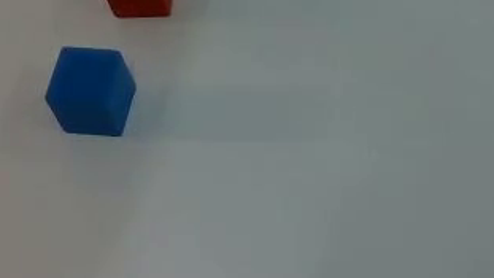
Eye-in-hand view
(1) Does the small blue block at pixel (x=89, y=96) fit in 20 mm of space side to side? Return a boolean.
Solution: False
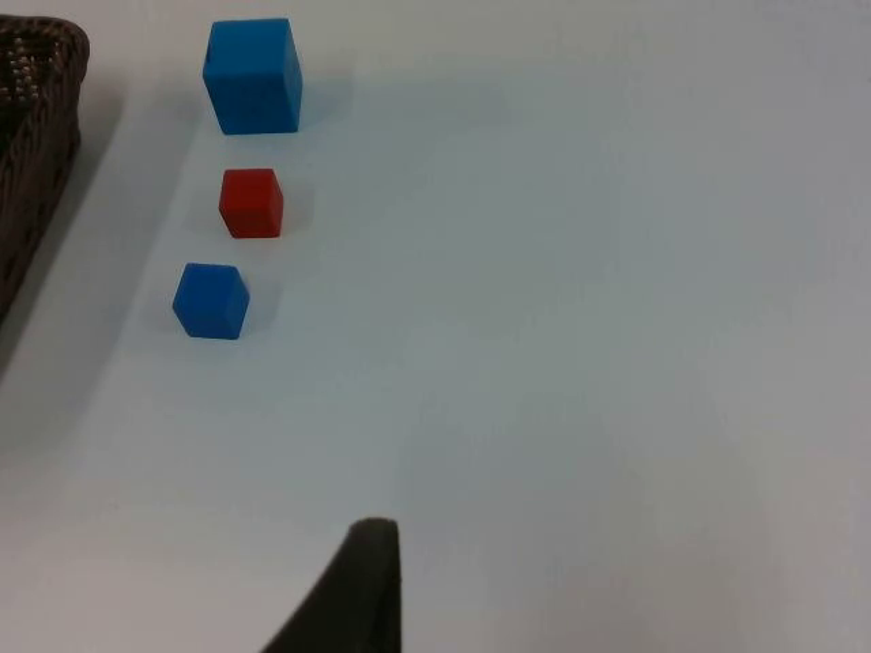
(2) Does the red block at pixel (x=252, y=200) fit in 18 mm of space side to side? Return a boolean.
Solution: False
